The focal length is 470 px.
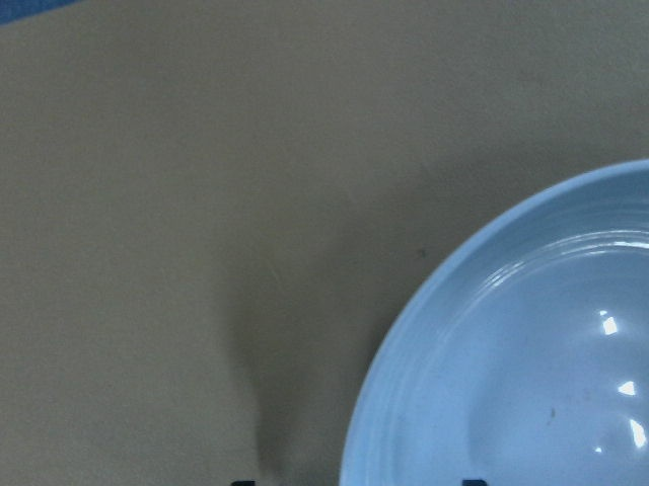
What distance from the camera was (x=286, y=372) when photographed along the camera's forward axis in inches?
6.20

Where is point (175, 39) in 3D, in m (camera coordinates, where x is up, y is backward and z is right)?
(0.062, -0.142, -0.045)

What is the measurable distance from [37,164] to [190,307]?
0.063m

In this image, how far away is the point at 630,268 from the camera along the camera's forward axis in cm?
15.6

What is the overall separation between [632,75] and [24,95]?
0.194 m

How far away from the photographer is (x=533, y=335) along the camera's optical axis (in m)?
0.156

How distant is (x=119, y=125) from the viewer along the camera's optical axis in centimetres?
14.2

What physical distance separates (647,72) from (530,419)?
12.5 centimetres

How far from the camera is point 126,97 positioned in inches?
5.58

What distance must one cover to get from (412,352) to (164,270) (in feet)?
0.269

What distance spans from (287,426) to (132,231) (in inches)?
3.23

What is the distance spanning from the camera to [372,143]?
0.152 metres

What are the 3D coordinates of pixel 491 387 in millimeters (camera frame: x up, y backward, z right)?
(-47, -156, 55)

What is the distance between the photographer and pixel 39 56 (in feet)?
0.451

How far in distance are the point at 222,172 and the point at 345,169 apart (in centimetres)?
3.9

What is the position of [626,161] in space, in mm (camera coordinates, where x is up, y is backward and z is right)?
(29, -162, 104)

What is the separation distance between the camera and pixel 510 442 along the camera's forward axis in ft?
0.524

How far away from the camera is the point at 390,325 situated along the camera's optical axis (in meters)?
0.160
